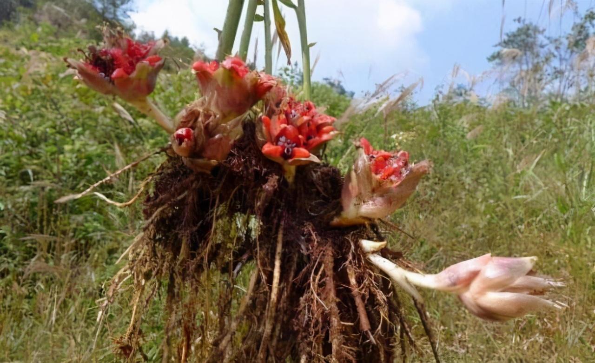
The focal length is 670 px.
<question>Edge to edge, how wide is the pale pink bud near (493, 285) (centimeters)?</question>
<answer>4.0 centimeters</answer>
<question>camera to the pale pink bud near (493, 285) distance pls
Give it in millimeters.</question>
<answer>428 millimeters</answer>
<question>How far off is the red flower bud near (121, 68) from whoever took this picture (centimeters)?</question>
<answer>49.0 centimeters</answer>
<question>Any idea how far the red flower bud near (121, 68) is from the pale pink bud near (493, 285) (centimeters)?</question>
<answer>30.2 centimeters</answer>
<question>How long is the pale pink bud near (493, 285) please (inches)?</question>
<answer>4.1 inches</answer>
